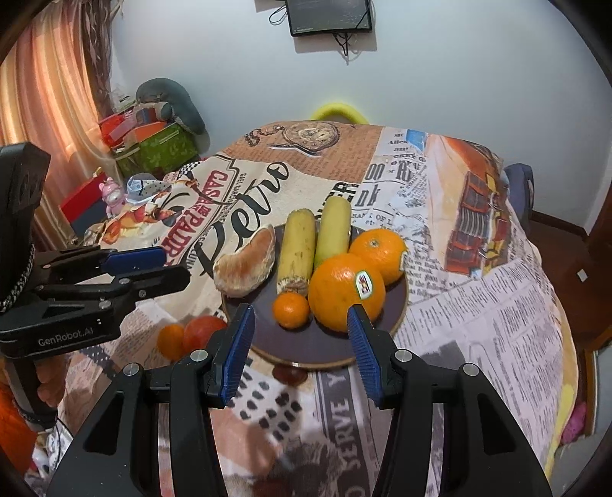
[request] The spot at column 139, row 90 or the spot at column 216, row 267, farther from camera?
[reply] The spot at column 139, row 90.
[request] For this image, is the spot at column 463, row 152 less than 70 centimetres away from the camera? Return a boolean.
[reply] True
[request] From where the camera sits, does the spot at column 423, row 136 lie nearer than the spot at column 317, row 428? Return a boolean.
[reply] False
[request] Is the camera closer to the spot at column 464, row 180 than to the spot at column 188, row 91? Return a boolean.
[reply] True
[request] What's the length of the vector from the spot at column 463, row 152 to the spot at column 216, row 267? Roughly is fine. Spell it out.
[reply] Fifty-one centimetres.
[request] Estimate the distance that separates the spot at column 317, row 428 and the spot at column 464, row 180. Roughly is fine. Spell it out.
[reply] Forty-two centimetres.
